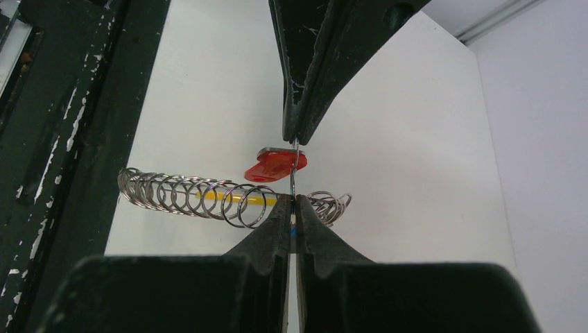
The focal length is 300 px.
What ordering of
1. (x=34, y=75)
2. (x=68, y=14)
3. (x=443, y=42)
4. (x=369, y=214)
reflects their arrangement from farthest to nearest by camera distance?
(x=443, y=42), (x=369, y=214), (x=68, y=14), (x=34, y=75)

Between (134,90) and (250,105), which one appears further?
(250,105)

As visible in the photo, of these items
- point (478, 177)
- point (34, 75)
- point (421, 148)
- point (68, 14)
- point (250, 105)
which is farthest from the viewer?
point (478, 177)

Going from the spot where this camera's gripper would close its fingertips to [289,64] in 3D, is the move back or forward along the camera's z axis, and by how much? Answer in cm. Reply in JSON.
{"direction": "back", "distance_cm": 4.6}

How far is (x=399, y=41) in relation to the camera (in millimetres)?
558

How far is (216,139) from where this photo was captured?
302 mm

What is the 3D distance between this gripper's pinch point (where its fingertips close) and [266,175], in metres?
0.021

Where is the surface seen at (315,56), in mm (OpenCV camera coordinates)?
(6, -37, 99)

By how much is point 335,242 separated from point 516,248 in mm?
675

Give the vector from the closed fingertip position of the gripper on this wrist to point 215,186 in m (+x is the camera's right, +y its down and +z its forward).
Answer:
(-0.039, -0.007, 0.000)

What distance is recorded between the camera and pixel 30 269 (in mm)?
200

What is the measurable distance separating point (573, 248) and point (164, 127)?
0.682 m

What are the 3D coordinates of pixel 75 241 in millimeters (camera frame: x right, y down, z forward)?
(-166, 56, 221)

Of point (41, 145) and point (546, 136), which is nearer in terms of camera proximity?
point (41, 145)

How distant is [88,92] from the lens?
0.247 meters

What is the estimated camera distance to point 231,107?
0.321 meters

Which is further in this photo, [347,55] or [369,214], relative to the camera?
[369,214]

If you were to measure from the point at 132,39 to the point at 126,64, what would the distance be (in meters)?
0.029

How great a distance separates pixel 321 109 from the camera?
121mm

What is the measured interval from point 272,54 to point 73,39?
0.203 m

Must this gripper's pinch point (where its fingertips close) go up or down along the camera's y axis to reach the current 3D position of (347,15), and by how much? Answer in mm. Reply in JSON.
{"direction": "up", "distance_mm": 60}

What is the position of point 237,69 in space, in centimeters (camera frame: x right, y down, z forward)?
(-6.7, -11.0, 33.8)

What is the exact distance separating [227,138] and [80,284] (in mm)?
285

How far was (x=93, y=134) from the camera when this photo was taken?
245 mm

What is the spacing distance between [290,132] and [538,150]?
676mm

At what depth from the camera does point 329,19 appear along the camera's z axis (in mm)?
87

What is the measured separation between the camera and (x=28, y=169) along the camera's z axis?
0.697 ft
